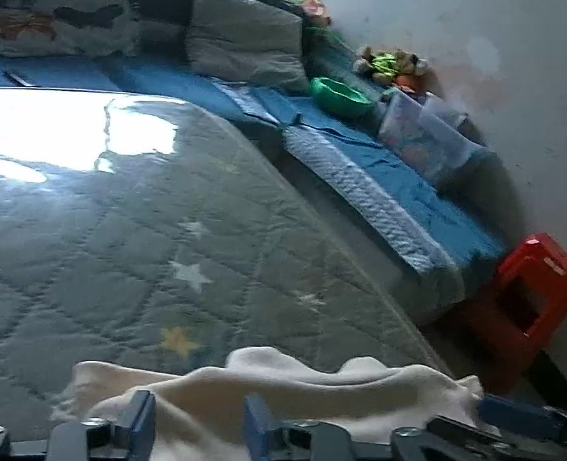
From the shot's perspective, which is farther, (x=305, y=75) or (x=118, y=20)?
(x=305, y=75)

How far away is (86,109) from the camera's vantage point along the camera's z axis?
43.7 centimetres

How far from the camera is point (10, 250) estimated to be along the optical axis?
0.823 ft

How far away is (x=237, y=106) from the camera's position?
5.436 feet

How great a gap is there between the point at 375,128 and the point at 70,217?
190.5cm

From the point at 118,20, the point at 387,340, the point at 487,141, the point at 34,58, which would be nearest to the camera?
the point at 387,340

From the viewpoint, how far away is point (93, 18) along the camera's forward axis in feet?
4.99

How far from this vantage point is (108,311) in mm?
252

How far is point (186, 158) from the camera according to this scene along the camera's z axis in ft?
1.44

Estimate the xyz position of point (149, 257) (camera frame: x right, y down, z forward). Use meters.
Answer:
(-0.088, 0.017, 0.305)

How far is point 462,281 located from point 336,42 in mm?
1462

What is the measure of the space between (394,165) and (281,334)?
161.1cm

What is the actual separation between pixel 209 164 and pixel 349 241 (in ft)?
3.71

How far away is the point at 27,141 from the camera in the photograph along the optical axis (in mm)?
350

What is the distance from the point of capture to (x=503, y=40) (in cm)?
182.0

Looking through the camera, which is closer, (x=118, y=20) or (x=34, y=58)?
(x=34, y=58)

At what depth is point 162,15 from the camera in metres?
1.80

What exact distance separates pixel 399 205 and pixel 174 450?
1421mm

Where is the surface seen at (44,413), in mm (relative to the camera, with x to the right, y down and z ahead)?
(-107, 82, 183)

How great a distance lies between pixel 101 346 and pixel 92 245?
84 mm

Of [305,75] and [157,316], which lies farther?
[305,75]

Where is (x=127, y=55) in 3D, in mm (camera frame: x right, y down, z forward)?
(-575, -697, 1680)

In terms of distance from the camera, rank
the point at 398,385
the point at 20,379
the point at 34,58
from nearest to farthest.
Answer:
the point at 20,379 < the point at 398,385 < the point at 34,58
